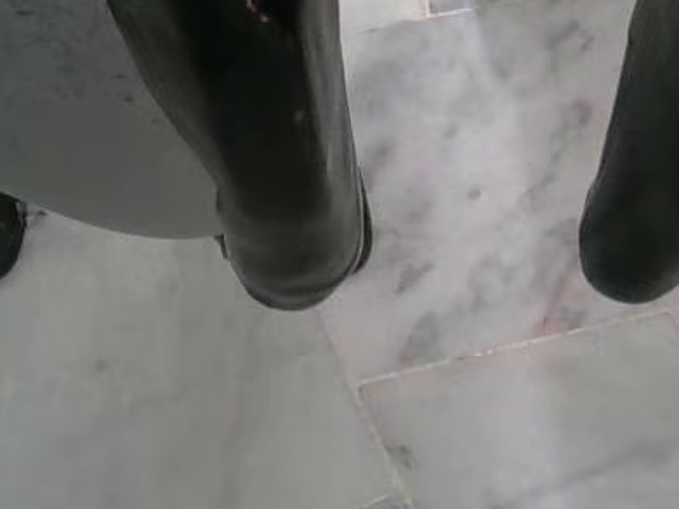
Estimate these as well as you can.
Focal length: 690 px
Of pixel (452, 386) and pixel (309, 296), which lies nearer to the camera? -> pixel (309, 296)
what depth is pixel (521, 428) at
Give it in inches. Round it. Leave out the unit. -> 24
Checking: how far is pixel (381, 381) from my camera right now? Give it in inches. Round it. Leave out the unit. -> 24
